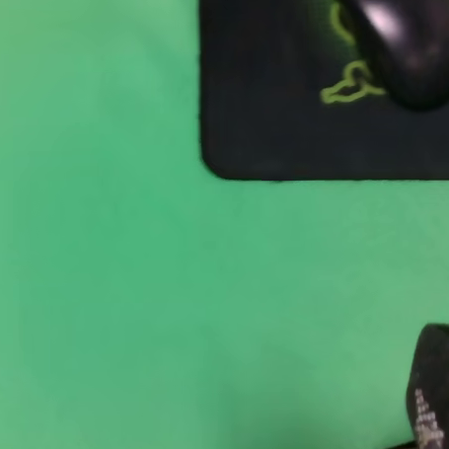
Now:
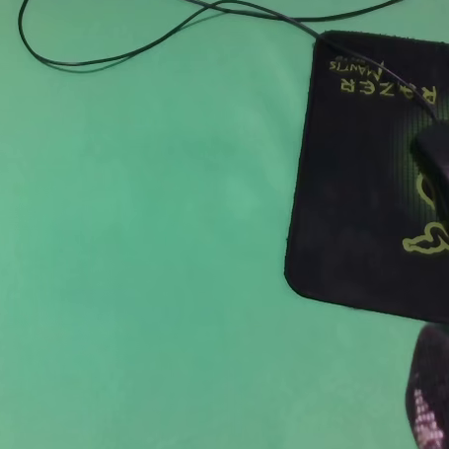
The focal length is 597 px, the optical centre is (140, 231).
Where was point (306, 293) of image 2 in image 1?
[227, 175]
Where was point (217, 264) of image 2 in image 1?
[129, 163]
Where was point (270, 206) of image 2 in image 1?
[175, 79]
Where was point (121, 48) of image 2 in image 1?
out of view
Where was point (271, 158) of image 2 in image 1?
[167, 15]
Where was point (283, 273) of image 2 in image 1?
[201, 158]
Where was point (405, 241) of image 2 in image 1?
[324, 92]
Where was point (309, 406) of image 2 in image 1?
[244, 295]
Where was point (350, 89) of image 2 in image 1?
out of view
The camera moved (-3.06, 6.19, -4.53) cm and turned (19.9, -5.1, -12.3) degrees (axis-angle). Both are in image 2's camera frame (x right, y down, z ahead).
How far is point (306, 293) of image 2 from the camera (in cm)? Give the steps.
Same point in image 1: (227, 175)
Lens distortion: small
With the camera's turn undone = (227, 175) rotated by (-19.9, 5.1, 12.3) degrees = (274, 413)
Shift in y = 413 - 293 = 120 px
Pixels from centre = 413 - 231 = 182 px
Depth = (focal length * move down - pixels from centre * move ahead) / shift = (597 * 6.19 - 182 * (-4.53)) / 120 = (3695.43 - (-824.46)) / 120 = 4519.89 / 120 = 37.7 cm
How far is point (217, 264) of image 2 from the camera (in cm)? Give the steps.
Same point in image 1: (129, 163)
Lens distortion: small
With the camera's turn undone = (129, 163) rotated by (-19.9, 5.1, 12.3) degrees = (175, 377)
Shift in y = 377 - 264 = 113 px
Pixels from centre = 377 - 231 = 146 px
Depth = (focal length * move down - pixels from centre * move ahead) / shift = (597 * 6.19 - 146 * (-4.53)) / 113 = (3695.43 - (-661.38)) / 113 = 4356.81 / 113 = 38.6 cm
